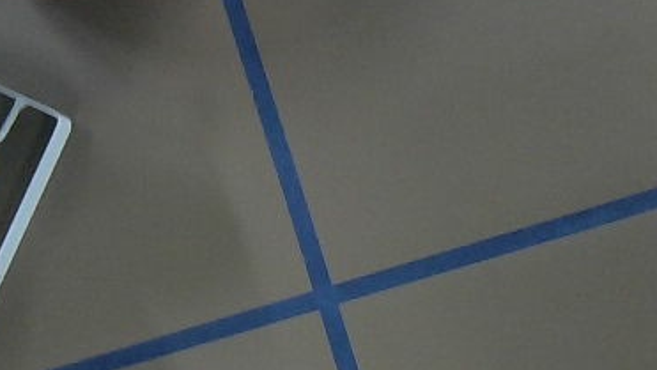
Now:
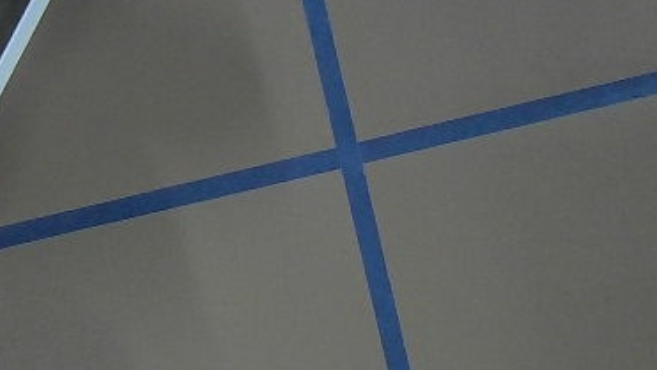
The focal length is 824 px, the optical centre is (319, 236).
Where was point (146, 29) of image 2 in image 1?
[136, 194]
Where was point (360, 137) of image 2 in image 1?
[334, 280]
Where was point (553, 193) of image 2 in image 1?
[515, 323]
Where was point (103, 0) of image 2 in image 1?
[97, 171]
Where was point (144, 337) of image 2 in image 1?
out of view
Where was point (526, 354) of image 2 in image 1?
out of view
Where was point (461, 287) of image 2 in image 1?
out of view
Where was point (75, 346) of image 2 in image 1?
out of view
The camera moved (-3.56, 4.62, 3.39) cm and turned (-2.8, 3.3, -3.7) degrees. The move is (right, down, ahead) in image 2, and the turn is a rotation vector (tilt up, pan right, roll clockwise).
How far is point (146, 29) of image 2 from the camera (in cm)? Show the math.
In image 1: (136, 194)
Lens distortion: small
With the camera's turn undone = (136, 194) rotated by (2.8, -3.3, 3.7) degrees = (89, 139)
Shift in y = 139 - 29 = 110 px
Pixels from centre = 139 - 236 = -97 px
Depth = (focal length × move down - pixels from centre × move ahead) / shift = (824 × 4.62 - (-97) × 3.39) / 110 = (3806.88 - (-328.83)) / 110 = 4135.71 / 110 = 37.6 cm
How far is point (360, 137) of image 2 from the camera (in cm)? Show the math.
In image 1: (334, 280)
Lens distortion: small
With the camera's turn undone = (334, 280) rotated by (2.8, -3.3, 3.7) degrees = (285, 239)
Shift in y = 239 - 137 = 102 px
Pixels from centre = 239 - 236 = 3 px
Depth = (focal length × move down - pixels from centre × move ahead) / shift = (824 × 4.62 - 3 × 3.39) / 102 = (3806.88 - 10.17) / 102 = 3796.71 / 102 = 37.2 cm
